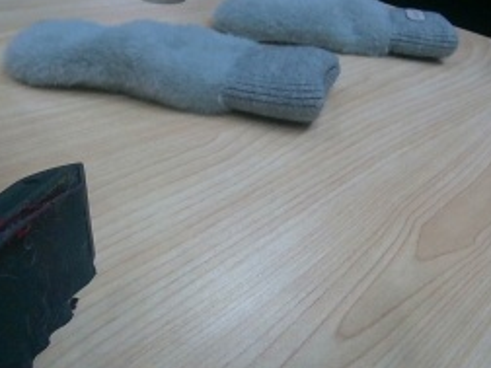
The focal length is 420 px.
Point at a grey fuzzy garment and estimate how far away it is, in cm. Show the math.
Position in the image: (186, 67)
Edges: (15, 39), (328, 91)
Size in the image = √((328 − 15)² + (91 − 39)²) = 317 px
Real size ≈ 21.2 cm
Depth = focal length × real size ÷ size in the image = 420 × 21.2 ÷ 317 = 28.1 cm
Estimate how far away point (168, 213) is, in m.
0.198
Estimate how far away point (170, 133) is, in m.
0.254
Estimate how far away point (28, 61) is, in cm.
27.7
